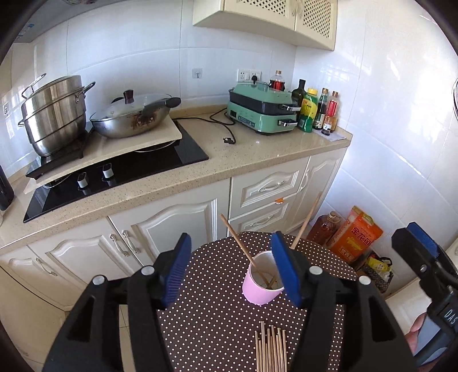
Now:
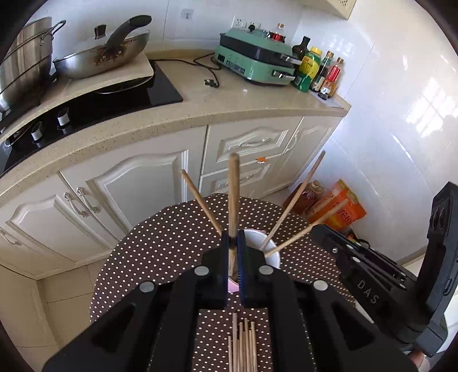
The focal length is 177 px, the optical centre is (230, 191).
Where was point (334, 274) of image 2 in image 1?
hidden
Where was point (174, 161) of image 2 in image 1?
[206, 208]
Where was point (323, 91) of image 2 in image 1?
[325, 128]
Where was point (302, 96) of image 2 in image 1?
[308, 137]
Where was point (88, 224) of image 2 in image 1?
[128, 263]
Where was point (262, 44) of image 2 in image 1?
[265, 98]
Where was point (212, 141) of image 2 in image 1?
[235, 189]
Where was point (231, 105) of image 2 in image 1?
[247, 159]
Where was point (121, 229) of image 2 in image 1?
hidden
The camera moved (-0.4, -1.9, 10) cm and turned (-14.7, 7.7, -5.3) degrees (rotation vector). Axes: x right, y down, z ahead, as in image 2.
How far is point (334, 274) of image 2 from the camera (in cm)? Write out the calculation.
Same point in image 1: hidden, so can't triangulate
Estimated depth ≈ 31.9 cm
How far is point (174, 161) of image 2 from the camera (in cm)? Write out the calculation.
Same point in image 1: (206, 208)
Lens distortion: small
Corrected for the turn = (206, 208) rotated by (14.7, -7.7, 5.3) degrees = (181, 159)
Parallax in x = 181 − 174 = 7 px, too small to triangulate
Estimated depth ≈ 47.3 cm
